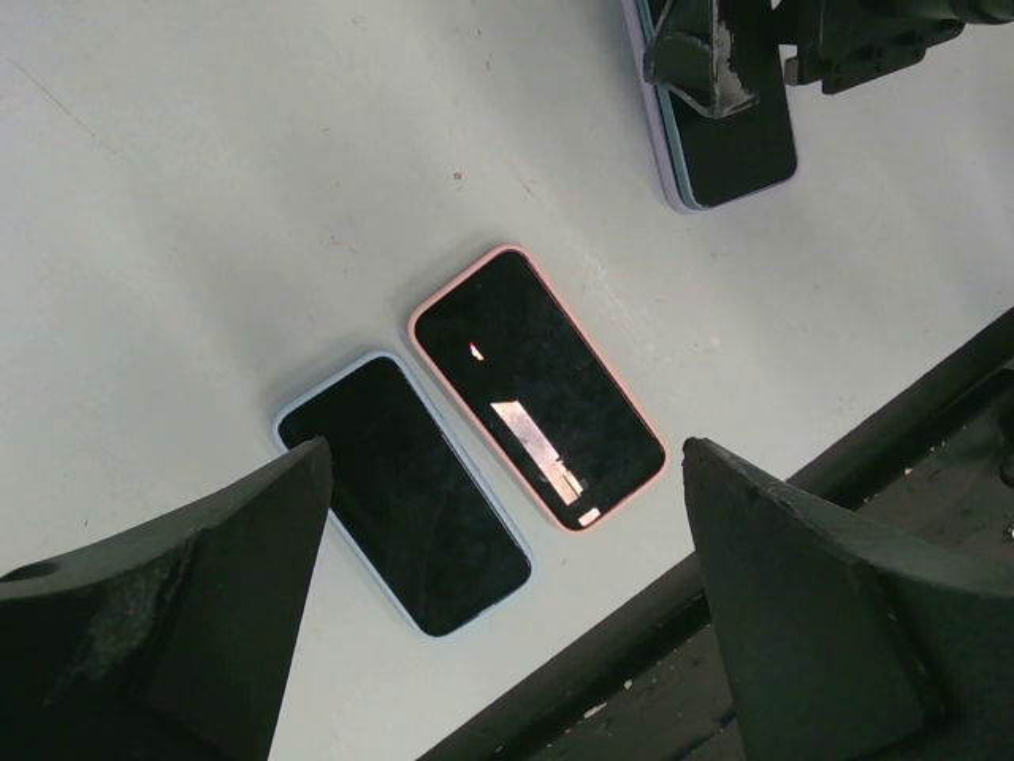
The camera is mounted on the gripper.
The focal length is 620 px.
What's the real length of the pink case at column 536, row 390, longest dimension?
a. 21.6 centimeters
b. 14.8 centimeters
b.
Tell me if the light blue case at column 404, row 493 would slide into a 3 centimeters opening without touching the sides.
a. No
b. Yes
a.
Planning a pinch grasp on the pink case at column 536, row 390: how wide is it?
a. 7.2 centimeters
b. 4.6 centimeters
a.
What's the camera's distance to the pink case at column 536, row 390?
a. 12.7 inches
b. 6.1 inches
a.
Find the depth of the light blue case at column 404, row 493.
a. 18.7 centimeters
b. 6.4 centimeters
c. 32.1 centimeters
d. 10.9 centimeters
c.
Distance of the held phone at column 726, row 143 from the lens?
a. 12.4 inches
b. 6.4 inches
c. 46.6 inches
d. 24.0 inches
a.
